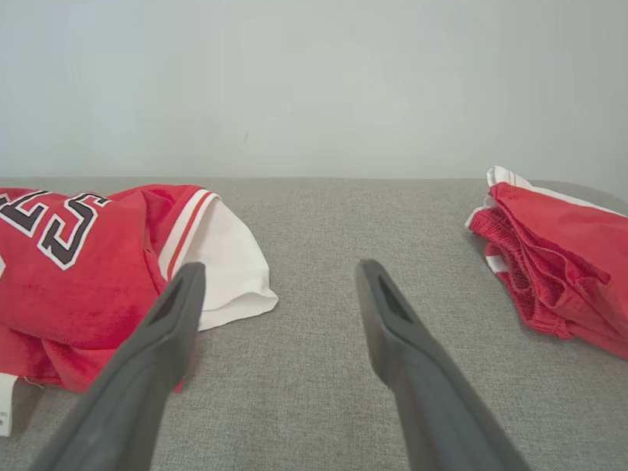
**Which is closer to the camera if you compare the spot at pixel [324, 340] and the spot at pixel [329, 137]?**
The spot at pixel [324, 340] is closer.

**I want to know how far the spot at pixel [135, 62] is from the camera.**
55 cm, roughly.

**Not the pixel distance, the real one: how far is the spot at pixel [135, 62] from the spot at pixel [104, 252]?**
Close to 44 cm.

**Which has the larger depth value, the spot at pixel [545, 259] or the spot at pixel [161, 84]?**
The spot at pixel [161, 84] is farther.

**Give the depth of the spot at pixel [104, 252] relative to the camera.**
I'd say 21 cm.

